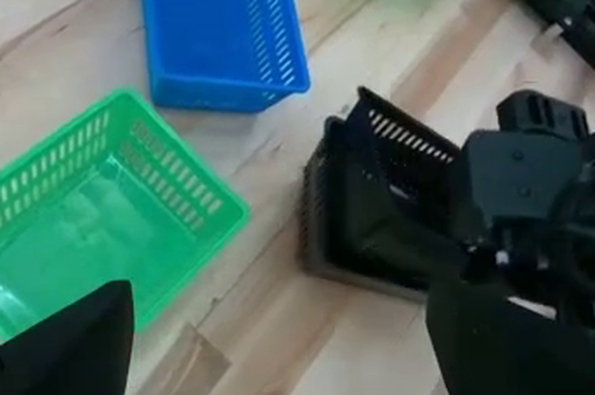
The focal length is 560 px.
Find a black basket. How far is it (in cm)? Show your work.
Pixel: (375, 165)
Edge pixels: (387, 102), (401, 273)
Size in pixels = sqrt((401 - 387)^2 + (273 - 102)^2) = 172 px
Physical size: about 11.8 cm
Depth = focal length * physical size / size in pixels = 560 * 11.8 / 172 = 38.4 cm
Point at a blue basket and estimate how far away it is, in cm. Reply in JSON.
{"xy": [226, 45], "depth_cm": 46.3}
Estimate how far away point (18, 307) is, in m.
0.331
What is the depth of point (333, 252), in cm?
38.7
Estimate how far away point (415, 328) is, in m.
0.434
